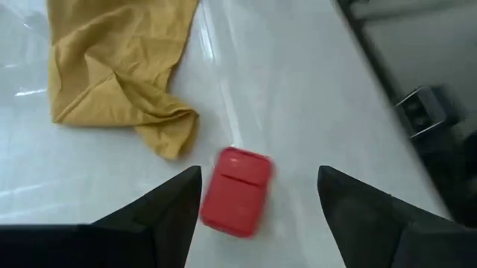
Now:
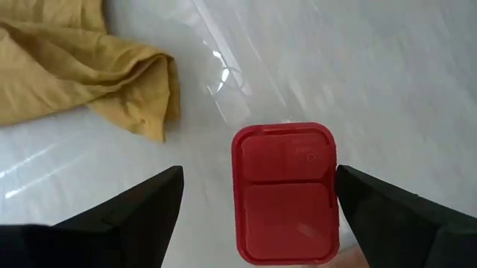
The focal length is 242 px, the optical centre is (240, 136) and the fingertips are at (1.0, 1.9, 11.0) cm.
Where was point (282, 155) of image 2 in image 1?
[243, 165]
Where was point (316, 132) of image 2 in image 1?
[265, 160]
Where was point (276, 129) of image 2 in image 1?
[244, 152]
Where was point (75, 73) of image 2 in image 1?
[141, 105]
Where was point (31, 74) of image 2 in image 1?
[116, 99]
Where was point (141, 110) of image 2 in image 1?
[169, 138]
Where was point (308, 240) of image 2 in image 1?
[240, 217]
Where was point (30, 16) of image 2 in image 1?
[126, 72]
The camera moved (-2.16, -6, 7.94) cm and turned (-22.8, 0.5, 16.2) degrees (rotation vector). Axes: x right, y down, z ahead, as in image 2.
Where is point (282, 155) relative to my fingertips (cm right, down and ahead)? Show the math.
Same point in image 1: (243, 165)
Lens distortion: small
Without the rotation = (243, 165) rotated by (22.8, -0.5, -16.2) degrees = (235, 66)
Parallax in y = 66 - 155 = -89 px
Pixels from centre = 66 - 136 = -70 px
Depth = (focal length * move down - pixels from centre * move ahead) / parallax = (242 * (-6) - (-70) * 7.94) / (-89) = (-1452 - (-555.8)) / (-89) = -896.2 / (-89) = 10.1 cm
Right of the camera = (x - centre x) * depth / focal length = (282 - 240) * 10.1 / 242 = 1.8 cm
Down from the camera = (y - centre y) * depth / focal length = (155 - 136) * 10.1 / 242 = 0.8 cm
Offset = (right, down, depth) - fingertips = (1.8, 0.8, 10.1) - (1.0, 1.9, 11.0) = (0.8, -1.1, -0.9) cm
Would closing now pinch that exact spot? maybe
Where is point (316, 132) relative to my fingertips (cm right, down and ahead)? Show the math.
Same point in image 1: (265, 160)
Lens distortion: small
Without the rotation = (265, 160) rotated by (22.8, -0.5, -16.2) degrees = (256, 55)
Parallax in y = 55 - 132 = -77 px
Pixels from centre = 55 - 136 = -81 px
Depth = (focal length * move down - pixels from centre * move ahead) / parallax = (242 * (-6) - (-81) * 7.94) / (-77) = (-1452 - (-643.14)) / (-77) = -808.86 / (-77) = 10.5 cm
Right of the camera = (x - centre x) * depth / focal length = (316 - 240) * 10.5 / 242 = 3.3 cm
Down from the camera = (y - centre y) * depth / focal length = (132 - 136) * 10.5 / 242 = -0.2 cm
Offset = (right, down, depth) - fingertips = (3.3, -0.2, 10.5) - (1.0, 1.9, 11.0) = (2.3, -2.1, -0.5) cm
Would closing now pinch that exact spot? no
